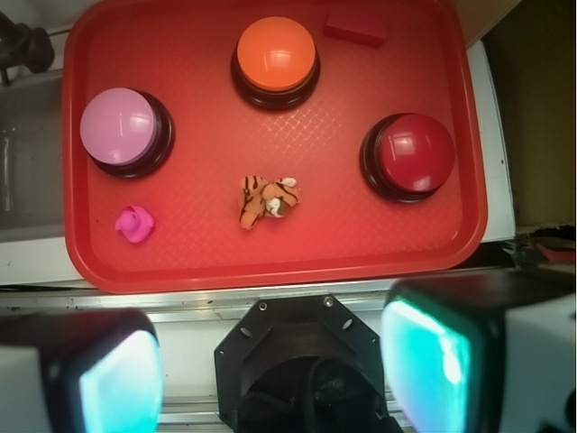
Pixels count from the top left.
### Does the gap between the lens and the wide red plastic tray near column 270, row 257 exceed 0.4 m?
nope

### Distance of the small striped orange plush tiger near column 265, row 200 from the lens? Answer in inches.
~10.1 in

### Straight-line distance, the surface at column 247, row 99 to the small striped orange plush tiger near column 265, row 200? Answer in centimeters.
~10.4 cm

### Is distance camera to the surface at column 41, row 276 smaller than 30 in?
yep

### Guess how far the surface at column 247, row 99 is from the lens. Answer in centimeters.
~28.3 cm

